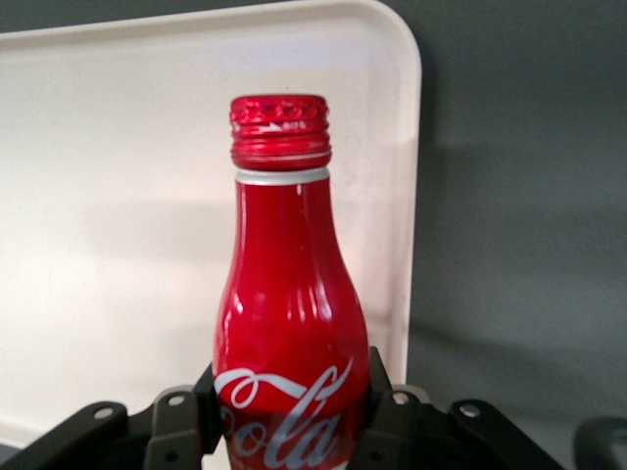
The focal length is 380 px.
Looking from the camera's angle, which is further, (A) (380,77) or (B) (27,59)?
(B) (27,59)

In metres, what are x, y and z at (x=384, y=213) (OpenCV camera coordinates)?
(0.033, -0.011, 0.185)

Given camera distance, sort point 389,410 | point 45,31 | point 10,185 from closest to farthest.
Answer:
1. point 389,410
2. point 45,31
3. point 10,185

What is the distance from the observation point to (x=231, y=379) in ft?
0.358

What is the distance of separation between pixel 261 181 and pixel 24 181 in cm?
22.4

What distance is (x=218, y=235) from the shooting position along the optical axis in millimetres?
209

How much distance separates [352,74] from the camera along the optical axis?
0.181 m

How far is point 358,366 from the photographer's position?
0.115 metres

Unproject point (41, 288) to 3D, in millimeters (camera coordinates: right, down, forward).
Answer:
(-183, 35, 248)

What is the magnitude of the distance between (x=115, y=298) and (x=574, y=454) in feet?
0.861

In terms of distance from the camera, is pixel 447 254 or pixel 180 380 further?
pixel 180 380

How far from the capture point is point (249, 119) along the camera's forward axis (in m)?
0.099

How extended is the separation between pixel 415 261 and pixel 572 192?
0.245ft

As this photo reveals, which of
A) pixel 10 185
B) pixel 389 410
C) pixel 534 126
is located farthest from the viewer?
pixel 10 185

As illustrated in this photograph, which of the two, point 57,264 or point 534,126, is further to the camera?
point 57,264

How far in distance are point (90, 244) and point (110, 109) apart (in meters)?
0.083

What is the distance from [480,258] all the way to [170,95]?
0.183 meters

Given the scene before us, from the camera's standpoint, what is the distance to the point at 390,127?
0.589ft

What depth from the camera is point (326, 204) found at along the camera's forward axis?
0.109 meters

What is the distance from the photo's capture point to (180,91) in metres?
0.205

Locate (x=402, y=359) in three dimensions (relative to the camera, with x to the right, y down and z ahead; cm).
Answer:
(4.3, 6.4, 19.3)

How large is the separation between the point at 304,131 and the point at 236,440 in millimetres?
93

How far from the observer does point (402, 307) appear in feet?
0.622
